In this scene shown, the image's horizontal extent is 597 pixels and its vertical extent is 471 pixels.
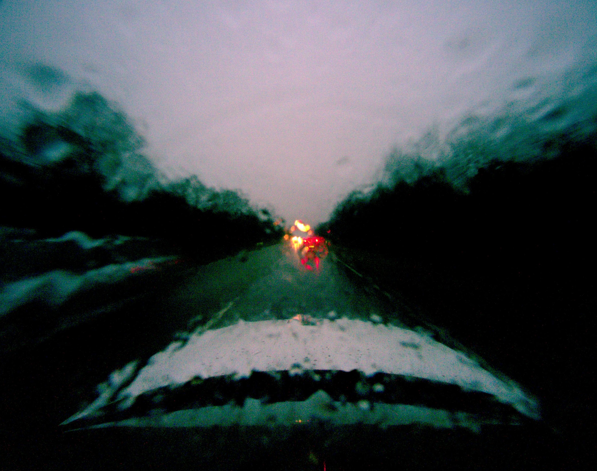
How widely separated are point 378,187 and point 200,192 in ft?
62.0

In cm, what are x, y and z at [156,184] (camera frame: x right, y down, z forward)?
(-1112, -373, 1701)

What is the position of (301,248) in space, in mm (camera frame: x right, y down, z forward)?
(-119, 1413, 22026)

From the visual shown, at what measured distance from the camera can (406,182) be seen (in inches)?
714

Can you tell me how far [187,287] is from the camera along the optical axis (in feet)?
17.8

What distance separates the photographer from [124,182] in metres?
13.9

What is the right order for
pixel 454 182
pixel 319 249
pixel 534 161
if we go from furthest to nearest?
pixel 319 249
pixel 454 182
pixel 534 161

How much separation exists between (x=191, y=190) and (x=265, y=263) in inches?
755

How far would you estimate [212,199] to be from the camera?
2617 centimetres

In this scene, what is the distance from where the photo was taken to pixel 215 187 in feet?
83.7

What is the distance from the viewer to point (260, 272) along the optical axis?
31.4 feet

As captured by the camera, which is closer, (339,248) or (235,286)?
(235,286)

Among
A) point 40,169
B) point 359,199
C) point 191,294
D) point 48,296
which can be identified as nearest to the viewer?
point 48,296

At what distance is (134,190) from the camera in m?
14.4

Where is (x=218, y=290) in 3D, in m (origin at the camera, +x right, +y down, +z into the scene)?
(-2.42, 1.59, 6.44)

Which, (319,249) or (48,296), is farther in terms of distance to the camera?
(319,249)

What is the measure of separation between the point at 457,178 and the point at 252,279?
49.1ft

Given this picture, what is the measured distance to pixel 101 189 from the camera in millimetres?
11475

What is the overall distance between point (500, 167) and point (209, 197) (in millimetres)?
25838

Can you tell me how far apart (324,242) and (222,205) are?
1432cm

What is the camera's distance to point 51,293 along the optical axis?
2.63 metres

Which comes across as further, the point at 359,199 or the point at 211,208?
the point at 359,199

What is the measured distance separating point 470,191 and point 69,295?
16.8 m
